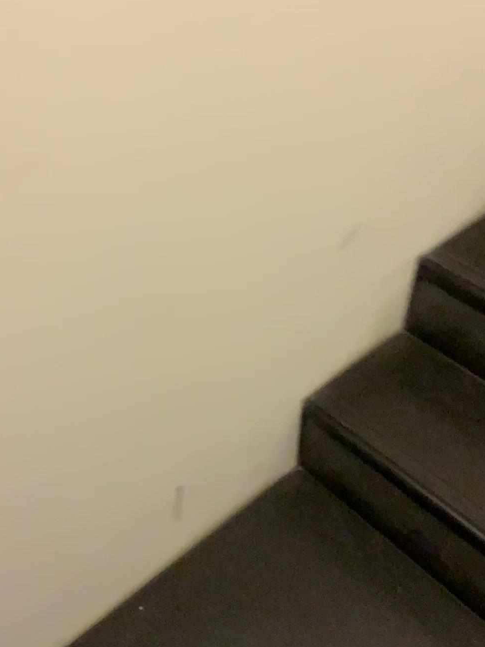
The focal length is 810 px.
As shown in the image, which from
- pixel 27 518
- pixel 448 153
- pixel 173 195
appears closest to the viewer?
pixel 173 195

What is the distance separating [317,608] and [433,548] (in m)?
0.21

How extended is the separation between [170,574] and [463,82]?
90 centimetres

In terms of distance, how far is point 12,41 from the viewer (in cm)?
65

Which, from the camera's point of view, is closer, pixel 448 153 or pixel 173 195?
pixel 173 195

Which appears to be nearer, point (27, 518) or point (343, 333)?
point (27, 518)

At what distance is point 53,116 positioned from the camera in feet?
2.35

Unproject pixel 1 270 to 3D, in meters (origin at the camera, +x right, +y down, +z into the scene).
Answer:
(-0.23, -0.05, 0.76)

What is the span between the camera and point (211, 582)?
4.34ft

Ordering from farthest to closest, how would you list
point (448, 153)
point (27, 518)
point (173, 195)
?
1. point (448, 153)
2. point (27, 518)
3. point (173, 195)

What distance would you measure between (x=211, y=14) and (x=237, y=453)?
0.74m

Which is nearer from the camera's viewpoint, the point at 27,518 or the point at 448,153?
the point at 27,518

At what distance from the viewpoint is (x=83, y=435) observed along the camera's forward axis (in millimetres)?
999

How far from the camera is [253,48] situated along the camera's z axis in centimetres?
85

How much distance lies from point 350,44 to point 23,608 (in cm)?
85

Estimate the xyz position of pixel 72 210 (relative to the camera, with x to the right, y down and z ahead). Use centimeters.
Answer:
(-17, -11, 79)

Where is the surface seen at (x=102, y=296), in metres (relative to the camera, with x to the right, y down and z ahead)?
(-0.15, -0.03, 0.89)

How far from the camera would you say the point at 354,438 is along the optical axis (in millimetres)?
1340

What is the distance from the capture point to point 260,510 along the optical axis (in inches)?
56.1

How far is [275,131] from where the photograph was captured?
953 mm

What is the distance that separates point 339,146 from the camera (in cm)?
107

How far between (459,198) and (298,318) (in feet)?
1.37

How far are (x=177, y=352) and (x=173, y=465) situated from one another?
0.74 ft
